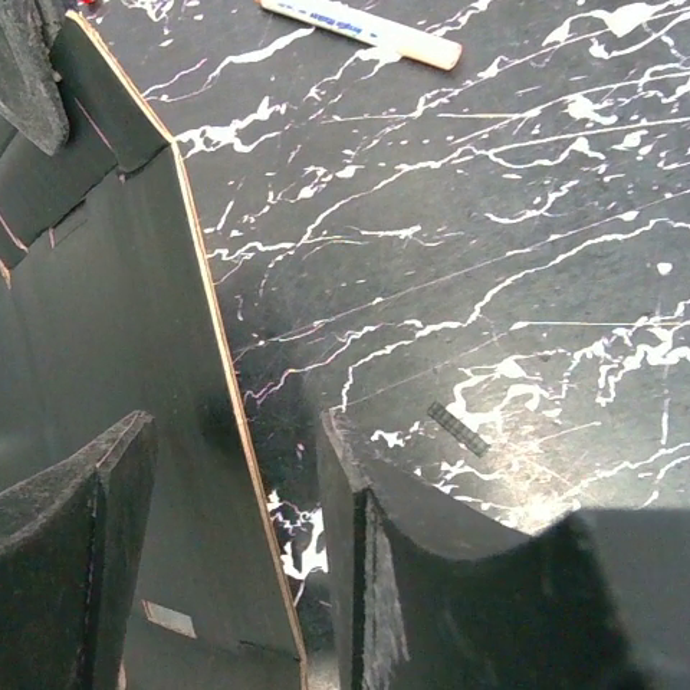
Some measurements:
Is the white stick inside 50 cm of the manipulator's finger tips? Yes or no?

yes

